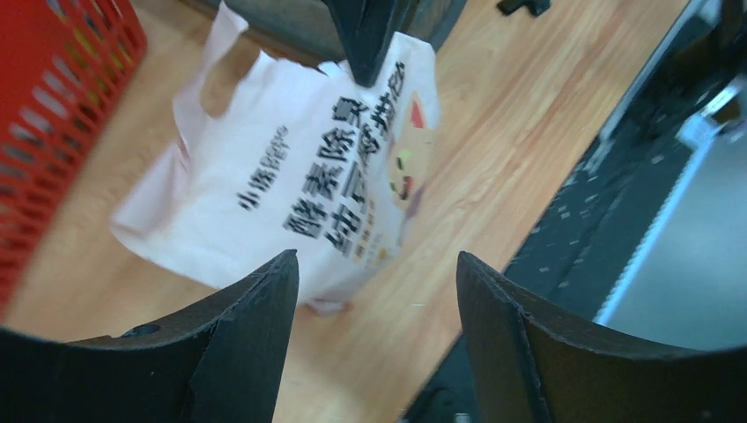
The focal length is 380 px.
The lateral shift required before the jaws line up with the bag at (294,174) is 5 centimeters left.
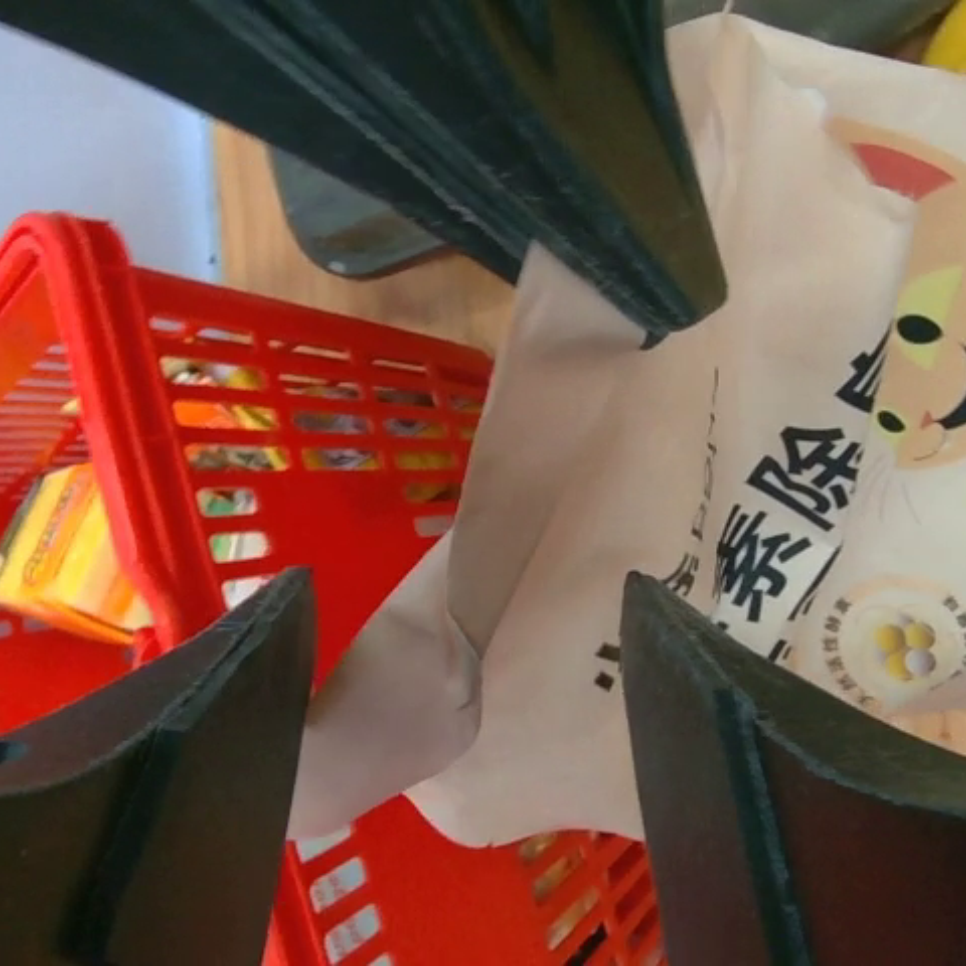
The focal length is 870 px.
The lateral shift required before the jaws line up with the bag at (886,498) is 11 centimeters right.
